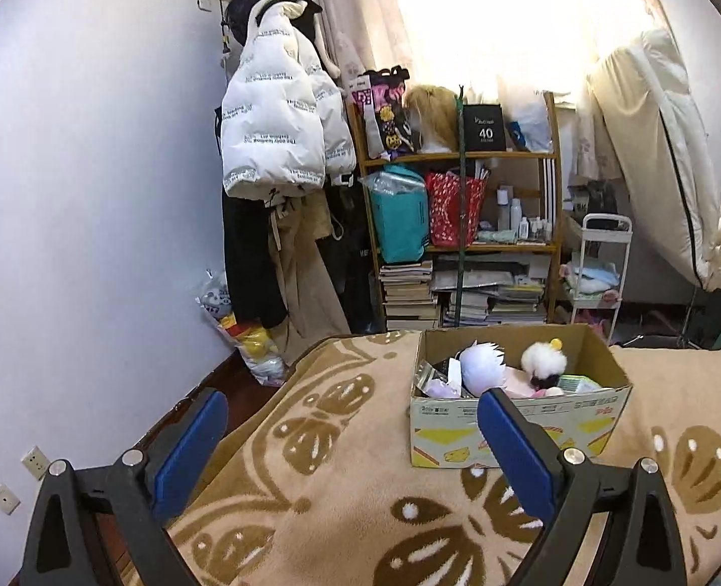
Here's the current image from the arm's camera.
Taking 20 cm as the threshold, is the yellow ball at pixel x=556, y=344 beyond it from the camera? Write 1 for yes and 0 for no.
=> 1
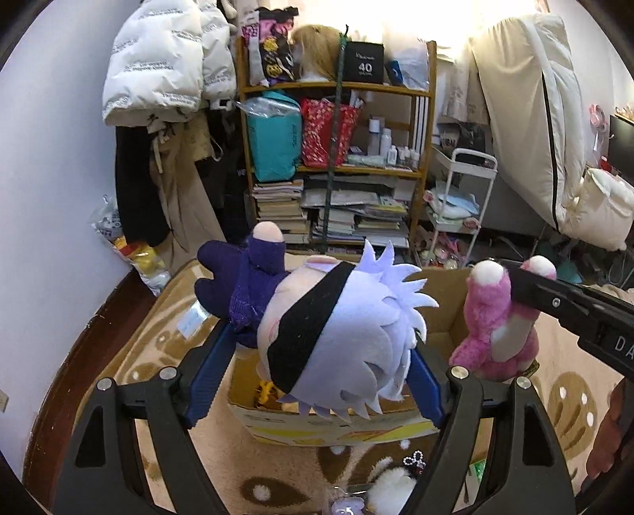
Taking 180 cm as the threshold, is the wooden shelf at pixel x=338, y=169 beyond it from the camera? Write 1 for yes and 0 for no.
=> 0
